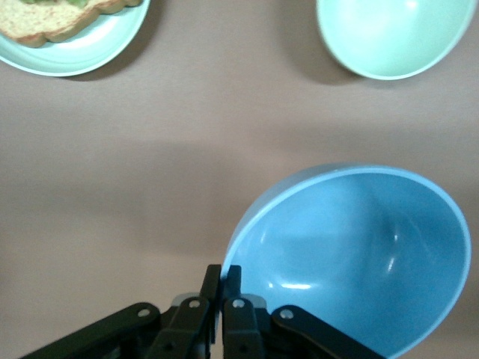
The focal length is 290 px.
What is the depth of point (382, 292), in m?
0.18
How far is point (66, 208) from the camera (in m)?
0.34
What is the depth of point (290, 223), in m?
0.18
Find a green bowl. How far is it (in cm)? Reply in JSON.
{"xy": [382, 39], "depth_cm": 29.4}
